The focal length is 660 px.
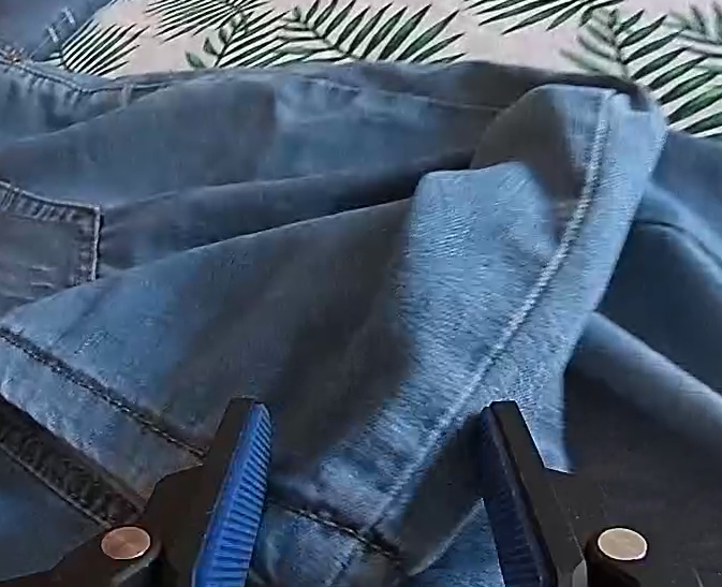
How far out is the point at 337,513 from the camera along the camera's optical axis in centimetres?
11.4

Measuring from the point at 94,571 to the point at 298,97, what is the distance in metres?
0.231

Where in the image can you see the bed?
[592,2]

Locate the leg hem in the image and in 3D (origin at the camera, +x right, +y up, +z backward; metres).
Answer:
(357, 529), at (-0.001, -0.040, -0.113)

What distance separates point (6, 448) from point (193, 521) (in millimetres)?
111

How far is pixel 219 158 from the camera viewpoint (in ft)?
0.874

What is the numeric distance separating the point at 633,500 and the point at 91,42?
42.7 cm

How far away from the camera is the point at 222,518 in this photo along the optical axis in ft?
0.292

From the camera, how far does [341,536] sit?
113 mm

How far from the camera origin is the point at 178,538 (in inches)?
3.29

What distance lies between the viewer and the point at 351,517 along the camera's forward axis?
0.374ft

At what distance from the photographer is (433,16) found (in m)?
0.374

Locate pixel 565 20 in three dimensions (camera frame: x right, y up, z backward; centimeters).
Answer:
(11.3, 15.0, -34.7)

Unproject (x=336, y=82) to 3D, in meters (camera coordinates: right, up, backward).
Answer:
(-0.010, 0.088, -0.278)

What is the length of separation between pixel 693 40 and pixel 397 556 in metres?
0.316

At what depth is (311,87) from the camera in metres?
0.278
